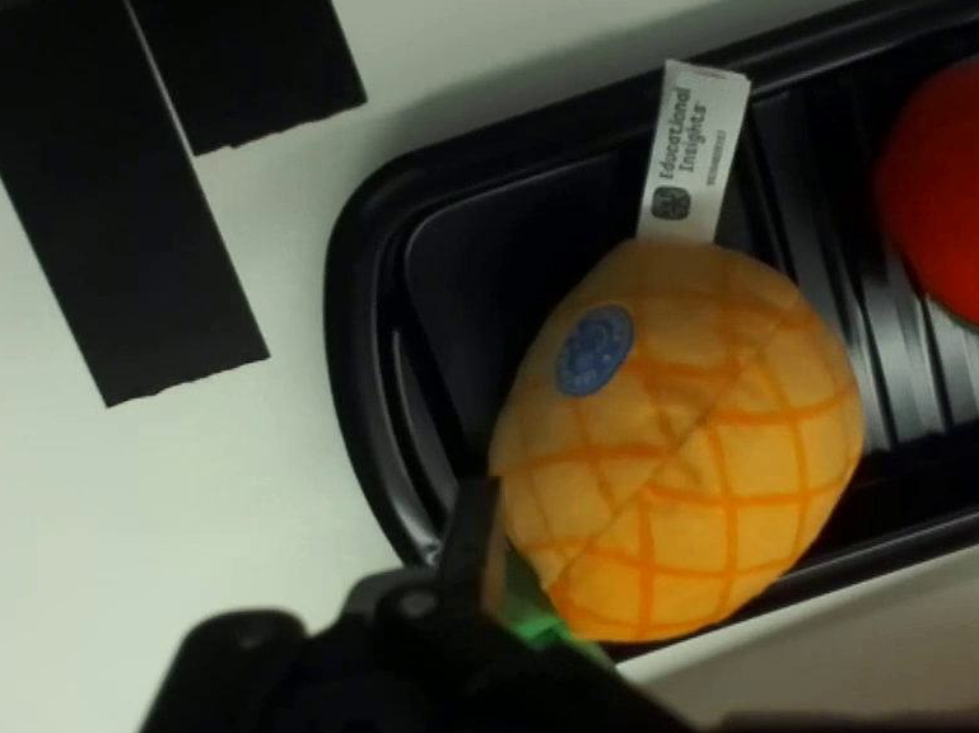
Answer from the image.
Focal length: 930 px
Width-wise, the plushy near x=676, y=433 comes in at 9.1 cm.
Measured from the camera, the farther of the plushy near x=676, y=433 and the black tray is the black tray.
